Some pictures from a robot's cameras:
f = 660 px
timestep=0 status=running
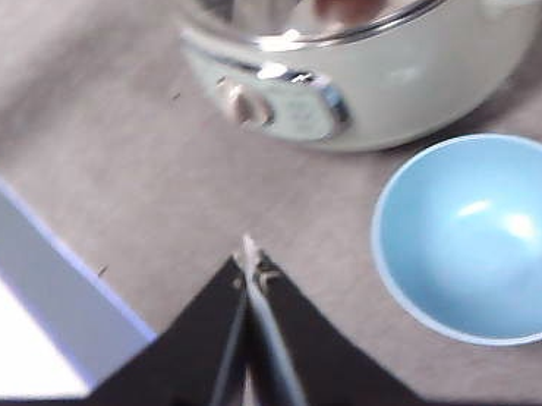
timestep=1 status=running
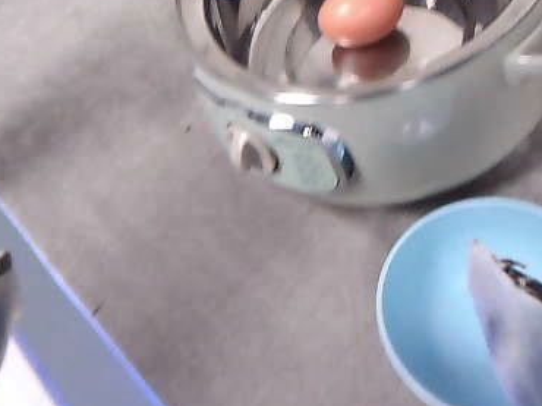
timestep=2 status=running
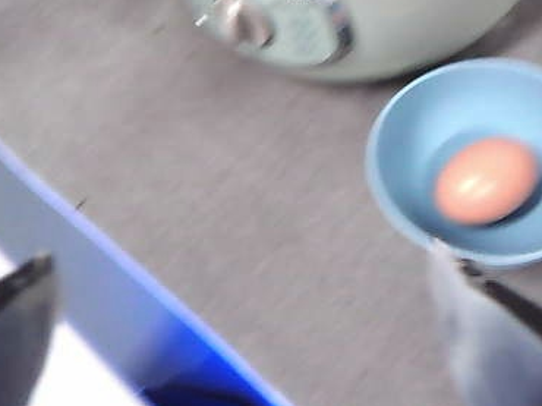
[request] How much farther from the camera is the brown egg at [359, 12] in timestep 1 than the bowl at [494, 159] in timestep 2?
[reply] 72 mm.
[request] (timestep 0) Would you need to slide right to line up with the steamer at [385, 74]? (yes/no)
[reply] Yes.
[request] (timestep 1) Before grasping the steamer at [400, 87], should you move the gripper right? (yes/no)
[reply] Yes.
